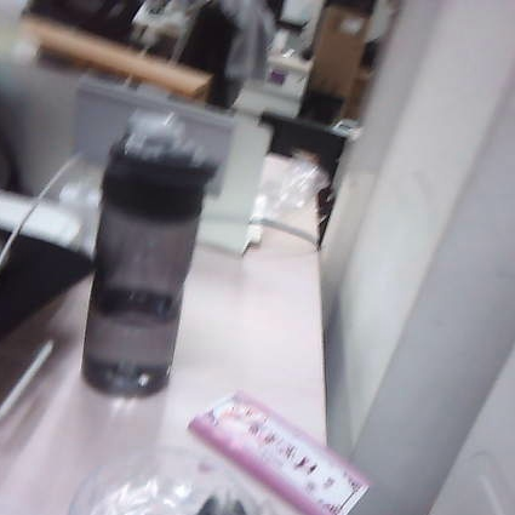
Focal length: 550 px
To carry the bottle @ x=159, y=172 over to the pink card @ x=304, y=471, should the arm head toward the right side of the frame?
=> Yes.
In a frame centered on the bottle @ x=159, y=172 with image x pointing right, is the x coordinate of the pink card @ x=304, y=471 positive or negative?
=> Positive.
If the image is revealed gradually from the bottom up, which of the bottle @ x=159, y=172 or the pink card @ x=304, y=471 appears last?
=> The bottle.
